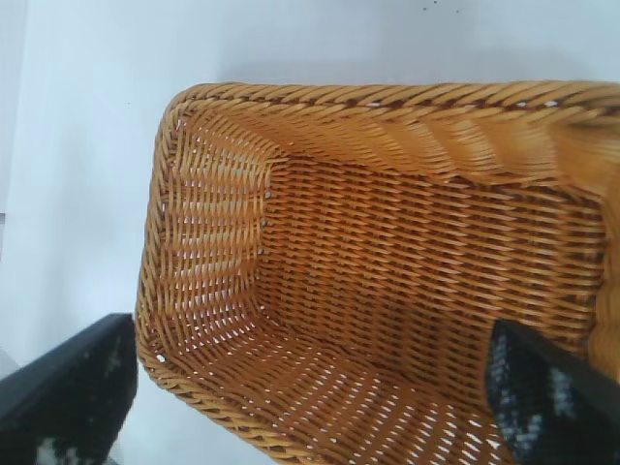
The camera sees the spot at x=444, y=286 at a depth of 281 millimeters.
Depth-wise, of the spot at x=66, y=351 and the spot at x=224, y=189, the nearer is the spot at x=66, y=351.
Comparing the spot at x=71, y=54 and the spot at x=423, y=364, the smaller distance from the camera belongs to the spot at x=423, y=364.
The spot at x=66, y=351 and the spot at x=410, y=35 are 270 millimeters apart.
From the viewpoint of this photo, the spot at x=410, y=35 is 301 millimeters away.
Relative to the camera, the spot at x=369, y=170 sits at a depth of 309 millimeters.
